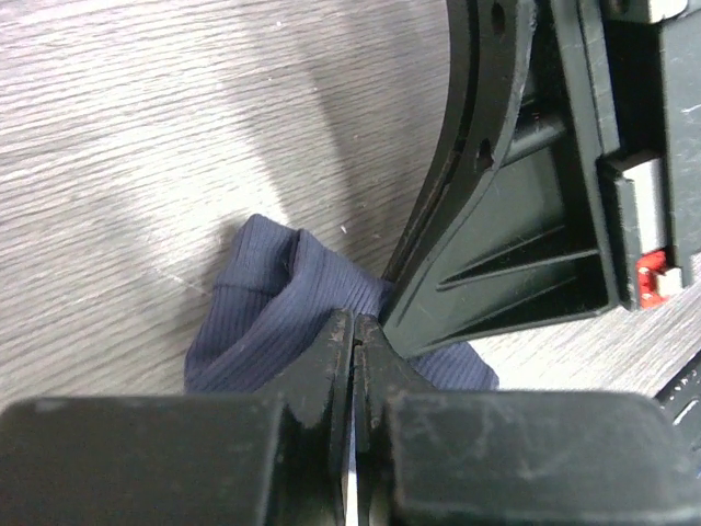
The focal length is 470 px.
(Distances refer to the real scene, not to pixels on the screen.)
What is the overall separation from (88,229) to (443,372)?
124 mm

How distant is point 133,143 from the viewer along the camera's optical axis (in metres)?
0.15

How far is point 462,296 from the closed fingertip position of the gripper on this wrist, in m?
0.04

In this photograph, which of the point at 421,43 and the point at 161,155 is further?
the point at 421,43

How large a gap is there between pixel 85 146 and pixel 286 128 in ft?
0.21

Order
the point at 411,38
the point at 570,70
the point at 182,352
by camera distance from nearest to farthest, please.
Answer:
the point at 570,70 < the point at 182,352 < the point at 411,38

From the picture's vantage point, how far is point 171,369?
0.15 metres

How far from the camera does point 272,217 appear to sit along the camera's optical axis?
170 millimetres

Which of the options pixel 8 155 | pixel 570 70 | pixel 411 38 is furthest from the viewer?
pixel 411 38

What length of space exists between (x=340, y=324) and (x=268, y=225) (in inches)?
1.86

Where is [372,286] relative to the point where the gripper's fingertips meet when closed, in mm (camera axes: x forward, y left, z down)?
(7, -7, -11)

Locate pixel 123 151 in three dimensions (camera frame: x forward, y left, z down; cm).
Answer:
(14.7, 7.0, -3.4)

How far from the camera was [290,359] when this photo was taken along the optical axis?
0.13 metres

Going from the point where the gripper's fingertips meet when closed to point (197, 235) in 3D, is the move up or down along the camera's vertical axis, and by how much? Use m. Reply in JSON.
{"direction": "up", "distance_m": 0.028}

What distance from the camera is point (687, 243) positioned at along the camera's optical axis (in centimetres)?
12.3

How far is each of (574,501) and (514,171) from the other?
0.368 ft

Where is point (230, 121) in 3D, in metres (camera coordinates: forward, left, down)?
(0.163, 0.041, -0.049)

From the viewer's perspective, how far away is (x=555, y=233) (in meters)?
0.14

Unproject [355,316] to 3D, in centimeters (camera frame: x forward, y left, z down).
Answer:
(13.6, -0.2, 1.5)

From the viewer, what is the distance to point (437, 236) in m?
0.14

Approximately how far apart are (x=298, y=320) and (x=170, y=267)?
49mm

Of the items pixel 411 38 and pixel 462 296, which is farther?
pixel 411 38

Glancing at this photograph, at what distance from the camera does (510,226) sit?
0.459 ft

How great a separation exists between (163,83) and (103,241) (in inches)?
2.12

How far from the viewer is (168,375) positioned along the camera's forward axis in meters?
0.15

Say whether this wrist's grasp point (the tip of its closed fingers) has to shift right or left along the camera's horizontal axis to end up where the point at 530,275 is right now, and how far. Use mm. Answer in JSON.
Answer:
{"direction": "right", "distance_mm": 58}
